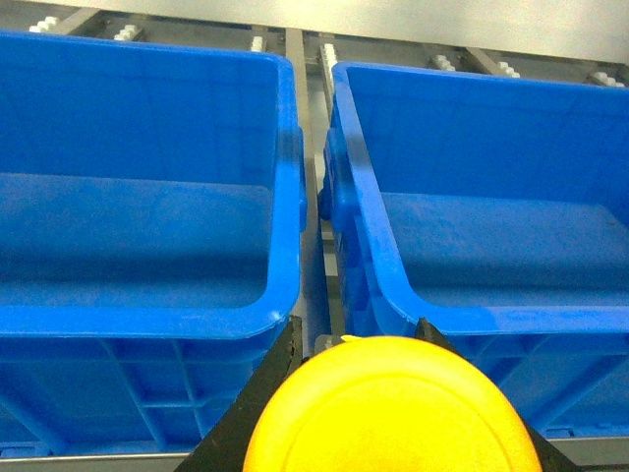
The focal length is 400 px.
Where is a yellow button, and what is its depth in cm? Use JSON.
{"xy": [394, 408], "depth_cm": 6.8}
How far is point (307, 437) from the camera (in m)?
0.068
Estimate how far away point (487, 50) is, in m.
0.991
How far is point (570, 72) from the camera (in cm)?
103.0
